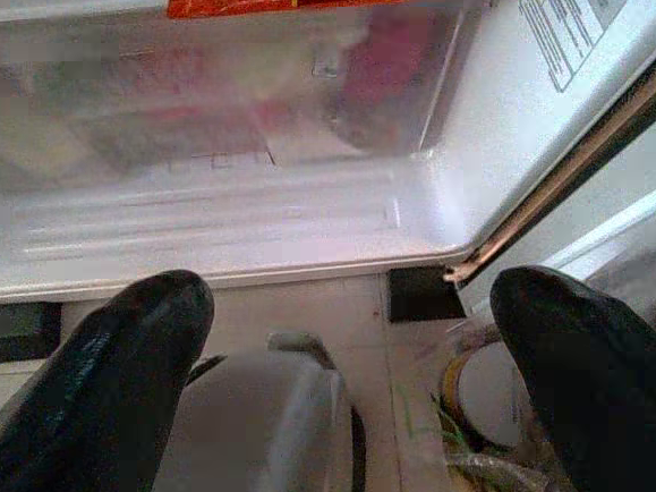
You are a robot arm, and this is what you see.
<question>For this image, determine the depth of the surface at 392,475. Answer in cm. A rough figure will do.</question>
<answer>around 56 centimeters</answer>
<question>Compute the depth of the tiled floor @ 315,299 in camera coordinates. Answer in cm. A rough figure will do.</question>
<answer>around 61 centimeters</answer>
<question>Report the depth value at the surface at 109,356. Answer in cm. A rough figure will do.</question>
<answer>around 7 centimeters</answer>
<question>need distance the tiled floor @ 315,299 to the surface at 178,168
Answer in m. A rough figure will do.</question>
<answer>around 0.24 meters</answer>
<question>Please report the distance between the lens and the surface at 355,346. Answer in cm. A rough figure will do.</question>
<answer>around 60 centimeters</answer>
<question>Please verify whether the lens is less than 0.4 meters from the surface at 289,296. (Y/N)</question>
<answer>N</answer>
